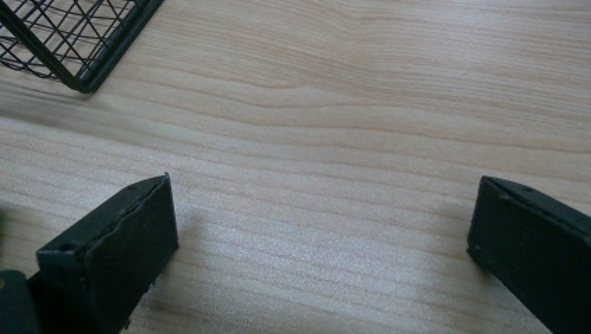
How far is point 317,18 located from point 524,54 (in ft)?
0.307

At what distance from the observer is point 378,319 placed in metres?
0.086

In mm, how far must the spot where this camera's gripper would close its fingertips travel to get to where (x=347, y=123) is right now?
26

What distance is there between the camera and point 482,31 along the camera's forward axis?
139 mm

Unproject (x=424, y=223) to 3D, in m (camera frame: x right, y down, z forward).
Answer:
(0.042, 0.018, 0.098)

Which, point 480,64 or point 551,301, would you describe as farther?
point 480,64

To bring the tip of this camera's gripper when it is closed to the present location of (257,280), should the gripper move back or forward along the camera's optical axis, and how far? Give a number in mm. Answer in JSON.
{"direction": "back", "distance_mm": 22}

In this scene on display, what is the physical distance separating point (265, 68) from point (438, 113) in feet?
0.238

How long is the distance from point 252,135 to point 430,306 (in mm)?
80

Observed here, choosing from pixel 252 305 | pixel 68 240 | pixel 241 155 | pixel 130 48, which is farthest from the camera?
pixel 130 48

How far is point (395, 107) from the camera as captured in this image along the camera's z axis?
11.9 centimetres

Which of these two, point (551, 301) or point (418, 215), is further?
point (418, 215)

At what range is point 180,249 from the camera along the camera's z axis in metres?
0.095

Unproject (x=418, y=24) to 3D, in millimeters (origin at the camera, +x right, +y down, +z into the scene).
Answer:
(58, -67, 141)

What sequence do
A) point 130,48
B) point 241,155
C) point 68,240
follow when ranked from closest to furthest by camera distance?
1. point 68,240
2. point 241,155
3. point 130,48

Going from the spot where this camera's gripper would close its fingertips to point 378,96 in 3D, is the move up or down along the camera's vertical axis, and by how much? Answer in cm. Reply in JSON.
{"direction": "up", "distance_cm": 3.5}

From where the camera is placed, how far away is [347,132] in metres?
0.114

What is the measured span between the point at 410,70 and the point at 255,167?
0.078 meters

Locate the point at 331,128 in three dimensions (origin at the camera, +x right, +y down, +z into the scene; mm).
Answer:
(14, -14, 115)

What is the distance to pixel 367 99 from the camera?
0.121 m

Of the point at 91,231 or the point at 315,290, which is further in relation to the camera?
the point at 315,290

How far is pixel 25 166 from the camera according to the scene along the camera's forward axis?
10.8cm

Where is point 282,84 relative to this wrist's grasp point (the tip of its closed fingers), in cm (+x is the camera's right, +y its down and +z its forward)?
(-1.4, -4.1, 1.2)

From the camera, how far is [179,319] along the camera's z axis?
8.6 cm

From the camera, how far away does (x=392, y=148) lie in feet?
0.364

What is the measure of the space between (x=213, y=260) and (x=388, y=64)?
0.342 ft

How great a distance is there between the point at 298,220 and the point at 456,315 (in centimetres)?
5.3
